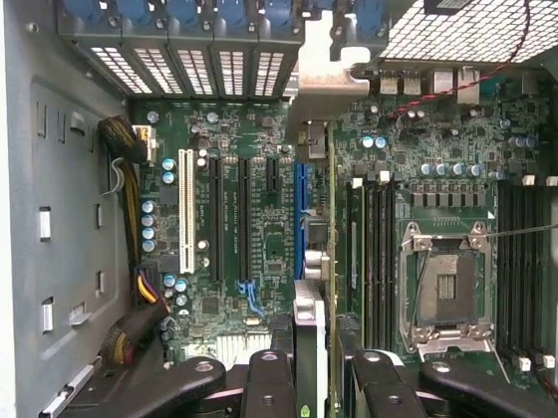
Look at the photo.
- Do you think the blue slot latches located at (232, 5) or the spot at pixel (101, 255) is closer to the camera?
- The blue slot latches located at (232, 5), I think.
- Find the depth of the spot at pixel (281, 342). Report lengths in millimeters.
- Roughly 127 mm from the viewpoint.
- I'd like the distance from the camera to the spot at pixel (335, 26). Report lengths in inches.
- That's 7.2 in.
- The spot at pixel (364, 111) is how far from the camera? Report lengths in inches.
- Maybe 11.6 in.
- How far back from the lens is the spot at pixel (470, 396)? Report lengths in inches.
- Around 3.5 in.
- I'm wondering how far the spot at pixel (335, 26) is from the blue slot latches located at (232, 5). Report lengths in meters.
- Roughly 0.049 m in a straight line.
